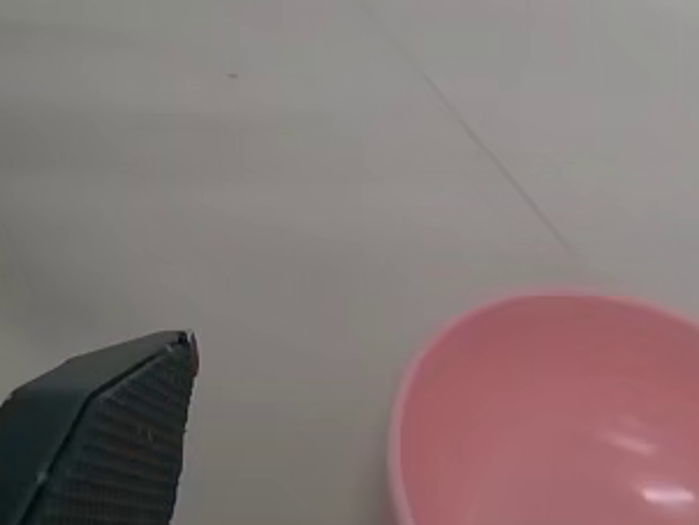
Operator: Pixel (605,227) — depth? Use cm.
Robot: Maybe 37.9 cm.
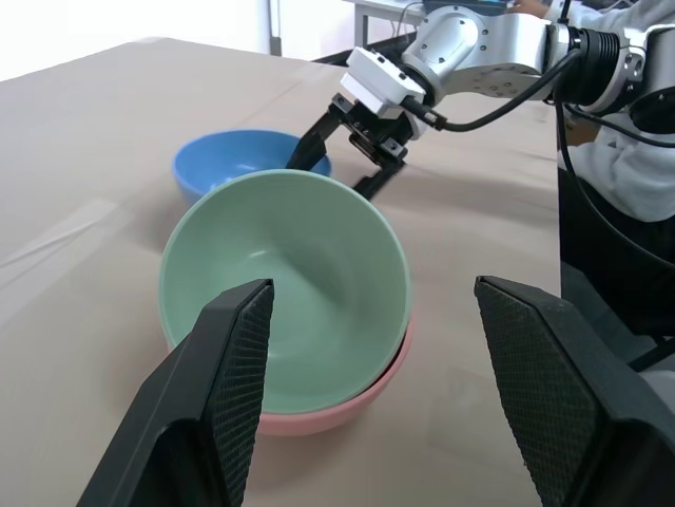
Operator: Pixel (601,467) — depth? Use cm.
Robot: Maybe 6.0 cm.
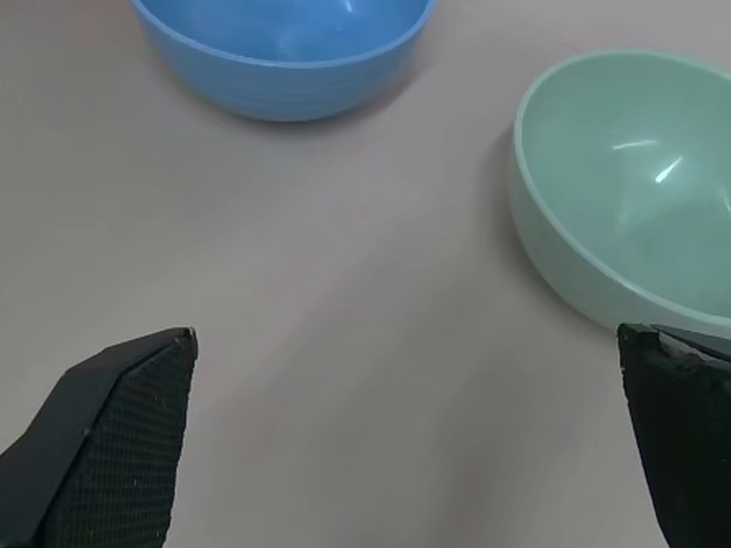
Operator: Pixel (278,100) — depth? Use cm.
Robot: Maybe 25.1 cm.
